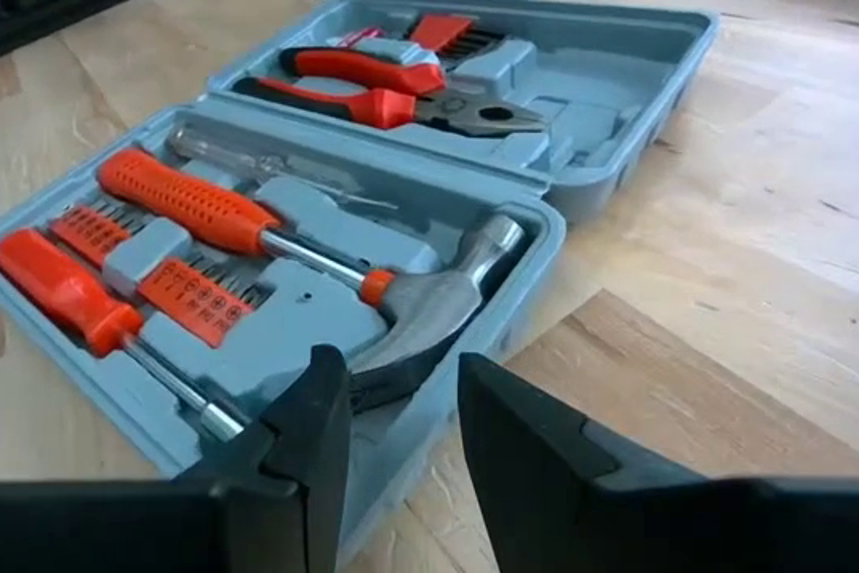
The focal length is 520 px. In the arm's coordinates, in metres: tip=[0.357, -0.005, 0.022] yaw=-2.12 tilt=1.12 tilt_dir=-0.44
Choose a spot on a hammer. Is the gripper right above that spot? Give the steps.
Hammer: at (408, 320)
Going straight down, the gripper lands at: (421, 406)
Error right in the picture ≈ -0.001 m
Error up in the picture ≈ 0.025 m
Picture right, in the arm's axes = (cos(yaw), sin(yaw)) = (cos(-2.12), sin(-2.12)) = (-0.522, -0.853)
Picture up, in the arm's axes = (-sin(yaw), cos(yaw)) = (0.853, -0.522)
Move = error right · picture right + error up · picture up = -0.001 · (-0.522, -0.853) + 0.025 · (0.853, -0.522) = (0.022, -0.012) m
Target = tip + move = (0.357, -0.005) + (0.022, -0.012) = (0.379, -0.017) m
Length of the move = √(0.022² + (-0.012)²) = 0.025 m
Lined up (within 0.02 m)? 0.025 ≥ 0.02, so no
